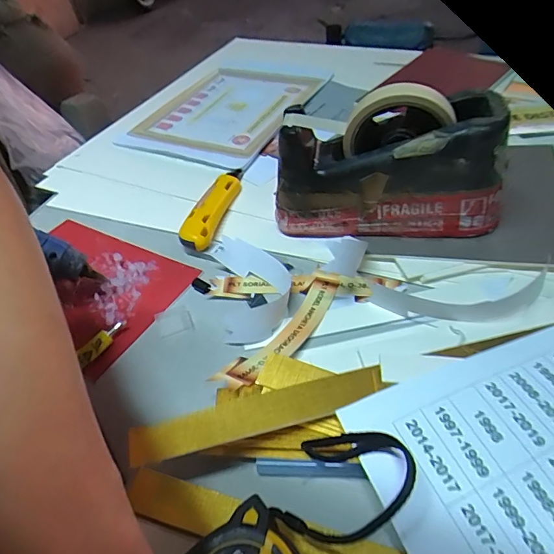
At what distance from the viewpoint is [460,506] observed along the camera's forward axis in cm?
24.1

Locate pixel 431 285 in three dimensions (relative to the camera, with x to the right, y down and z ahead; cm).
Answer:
(13.7, 0.8, 39.6)

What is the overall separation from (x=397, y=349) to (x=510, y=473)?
0.10 meters

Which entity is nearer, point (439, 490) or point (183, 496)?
point (439, 490)

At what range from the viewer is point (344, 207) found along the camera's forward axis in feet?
1.37

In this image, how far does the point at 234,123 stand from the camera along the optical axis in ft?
2.13

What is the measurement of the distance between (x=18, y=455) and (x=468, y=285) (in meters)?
0.36

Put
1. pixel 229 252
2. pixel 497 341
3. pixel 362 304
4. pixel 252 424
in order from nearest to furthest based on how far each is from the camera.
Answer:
pixel 252 424, pixel 497 341, pixel 362 304, pixel 229 252

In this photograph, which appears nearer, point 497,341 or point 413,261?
point 497,341

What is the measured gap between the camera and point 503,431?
0.866 ft

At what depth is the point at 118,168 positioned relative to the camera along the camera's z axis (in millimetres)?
596

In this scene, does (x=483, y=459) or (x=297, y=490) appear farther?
(x=297, y=490)

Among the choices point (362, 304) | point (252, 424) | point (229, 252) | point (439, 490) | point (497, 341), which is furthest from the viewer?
point (229, 252)

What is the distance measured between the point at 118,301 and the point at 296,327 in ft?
0.56

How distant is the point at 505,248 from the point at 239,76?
0.53 metres

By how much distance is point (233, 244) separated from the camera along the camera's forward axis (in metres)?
0.43

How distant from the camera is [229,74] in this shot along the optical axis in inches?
29.55

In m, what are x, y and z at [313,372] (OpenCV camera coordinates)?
(0.025, 0.064, 0.300)

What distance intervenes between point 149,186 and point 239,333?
0.28 metres

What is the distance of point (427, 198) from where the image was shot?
397 mm

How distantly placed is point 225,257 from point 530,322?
0.26m

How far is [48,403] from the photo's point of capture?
0.18m

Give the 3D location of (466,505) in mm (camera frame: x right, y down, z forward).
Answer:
(102, 123, 241)
